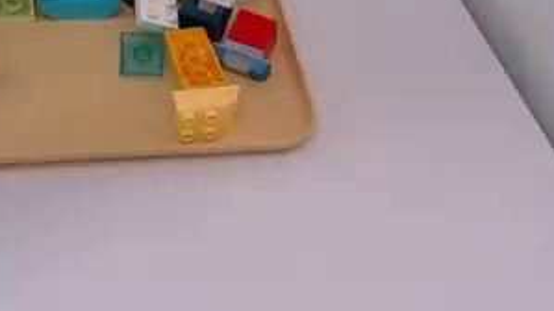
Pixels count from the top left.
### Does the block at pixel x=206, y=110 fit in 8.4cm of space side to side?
yes

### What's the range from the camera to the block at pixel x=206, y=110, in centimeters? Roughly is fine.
50cm

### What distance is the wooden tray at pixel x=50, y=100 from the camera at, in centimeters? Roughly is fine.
53cm

